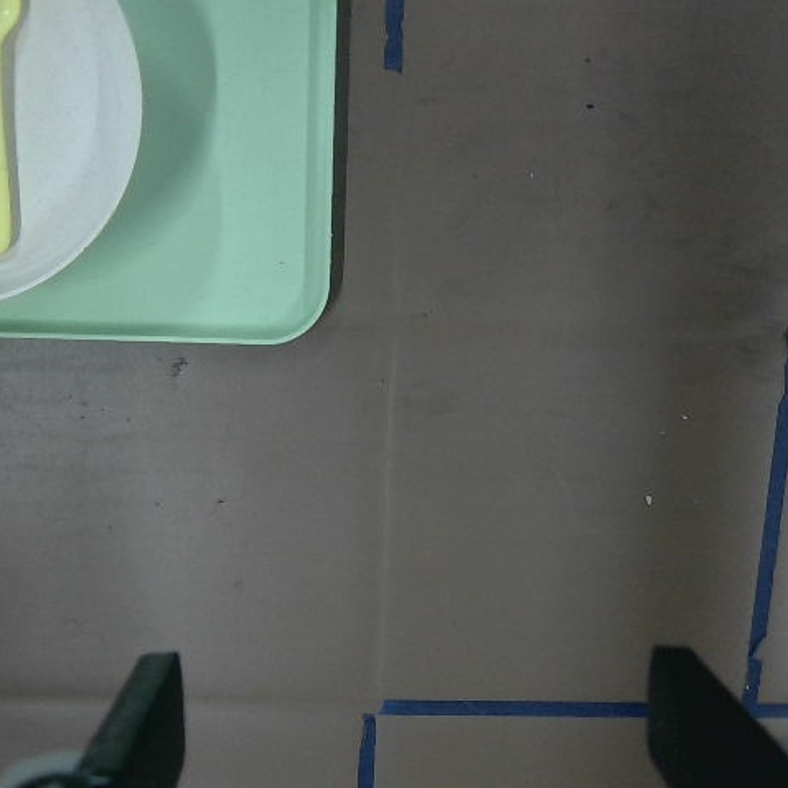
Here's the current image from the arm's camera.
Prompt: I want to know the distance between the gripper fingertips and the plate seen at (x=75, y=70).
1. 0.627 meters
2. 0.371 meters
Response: 2

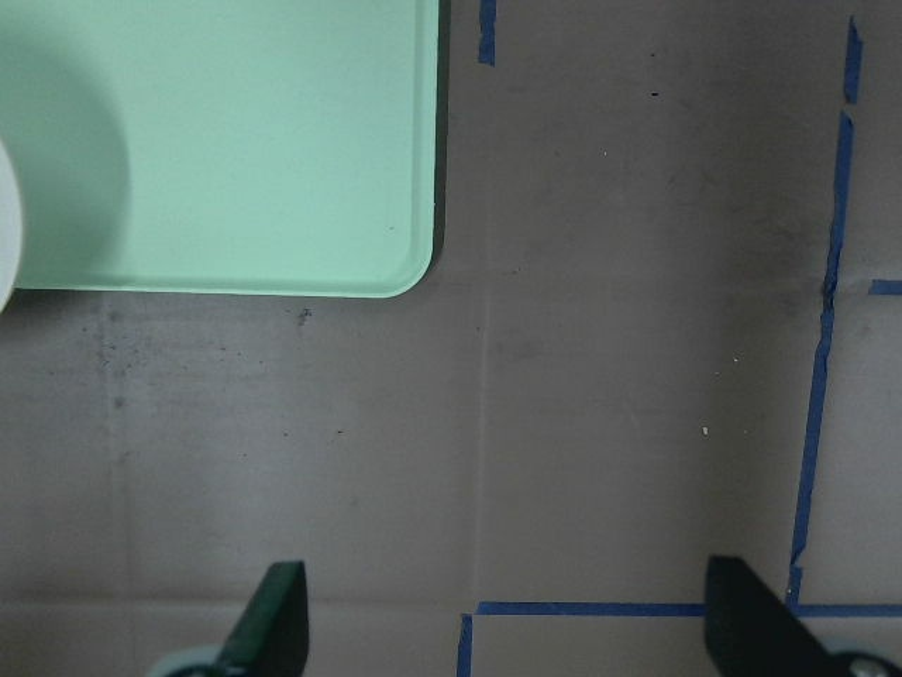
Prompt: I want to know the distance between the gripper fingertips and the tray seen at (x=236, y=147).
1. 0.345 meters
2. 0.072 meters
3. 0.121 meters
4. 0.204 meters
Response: 1

